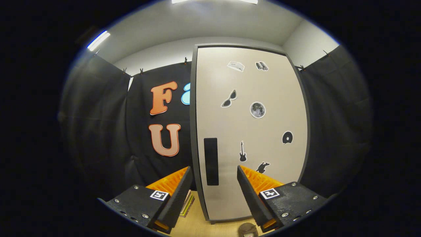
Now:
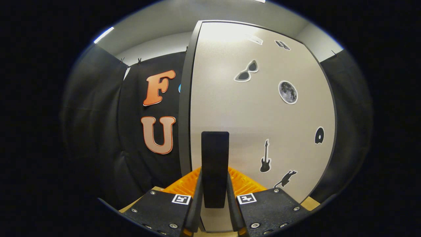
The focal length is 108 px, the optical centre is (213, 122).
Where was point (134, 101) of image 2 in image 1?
[140, 110]
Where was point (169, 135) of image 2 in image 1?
[175, 140]
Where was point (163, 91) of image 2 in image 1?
[167, 101]
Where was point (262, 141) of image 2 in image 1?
[239, 142]
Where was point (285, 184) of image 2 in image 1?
[263, 172]
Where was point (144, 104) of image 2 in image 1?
[151, 113]
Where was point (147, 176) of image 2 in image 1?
[155, 177]
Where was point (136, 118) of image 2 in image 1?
[143, 126]
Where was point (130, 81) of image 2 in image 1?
[134, 91]
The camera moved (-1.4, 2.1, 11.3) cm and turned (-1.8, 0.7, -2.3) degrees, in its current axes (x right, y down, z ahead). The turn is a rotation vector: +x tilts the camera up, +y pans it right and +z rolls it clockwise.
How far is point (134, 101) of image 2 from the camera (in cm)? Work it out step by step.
In image 1: (140, 110)
Lens distortion: too large to triangulate
Depth by eye: about 71.5 cm
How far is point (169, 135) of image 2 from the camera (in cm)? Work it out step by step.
In image 1: (175, 140)
Lens distortion: small
Corrected for the turn = (175, 140) rotated by (1.8, -0.7, 2.3) degrees = (173, 135)
Parallax in x = 173 - 169 = 4 px, too small to triangulate
Depth by eye: about 66.2 cm
